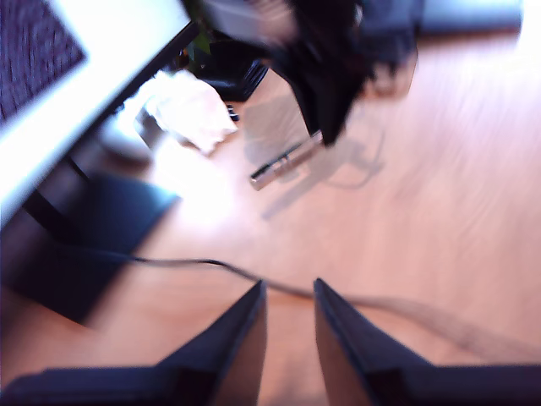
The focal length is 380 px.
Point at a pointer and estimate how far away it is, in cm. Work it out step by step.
Position in the image: (286, 164)
Endpoints: (252, 184), (321, 138)
Span in pixels = sqrt((321 - 252)^2 + (184 - 138)^2) = 83 px
Real span ≈ 6.7 cm
Distance from the camera = focal length * real span / span in pixels = 380 * 6.7 / 83 = 30.7 cm
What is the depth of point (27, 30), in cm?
36.1
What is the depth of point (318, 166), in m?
0.43
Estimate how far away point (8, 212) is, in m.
0.34
